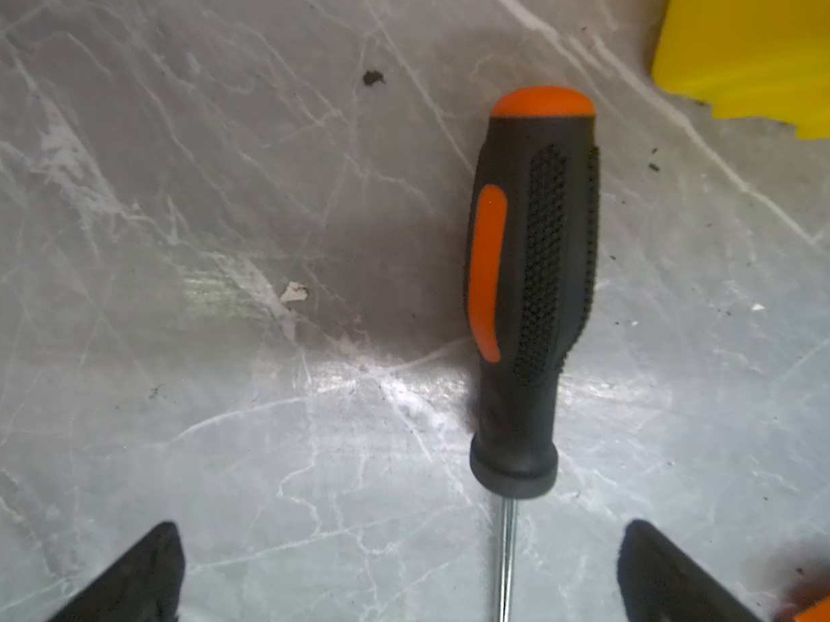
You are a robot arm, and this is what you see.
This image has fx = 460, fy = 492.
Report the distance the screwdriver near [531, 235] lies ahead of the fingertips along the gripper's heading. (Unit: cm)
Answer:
3.2 cm
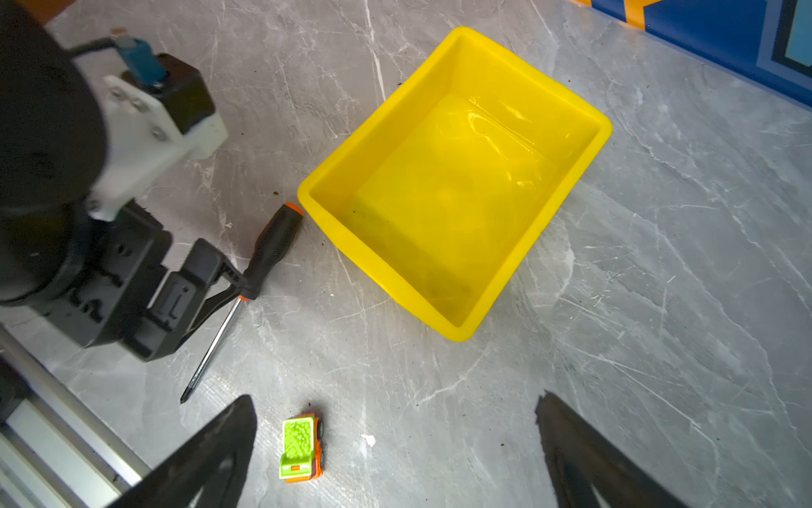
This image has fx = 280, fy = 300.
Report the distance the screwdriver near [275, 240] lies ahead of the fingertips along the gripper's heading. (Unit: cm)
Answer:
18.7 cm
